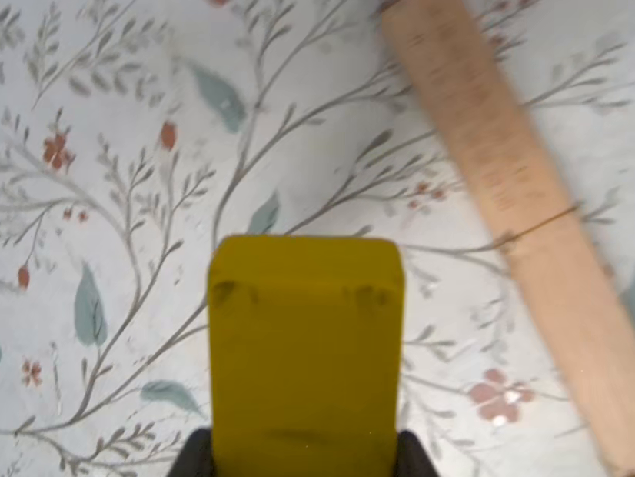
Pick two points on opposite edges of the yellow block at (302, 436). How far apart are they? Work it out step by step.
Real size ≈ 2.9 cm
Edge pixels: (212, 436), (395, 436)
Size in the image = 395 − 212 = 183 px
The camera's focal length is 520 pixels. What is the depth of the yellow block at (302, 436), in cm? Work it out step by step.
Distance = focal length × real size / size in the image = 520 × 2.9 / 183 = 8.2 cm
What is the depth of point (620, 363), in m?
0.15
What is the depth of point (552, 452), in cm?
17.3
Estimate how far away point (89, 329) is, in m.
0.21
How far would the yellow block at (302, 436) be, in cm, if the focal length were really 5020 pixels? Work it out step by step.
Distance = focal length × real size / size in the image = 5020 × 2.9 / 183 = 79.6 cm
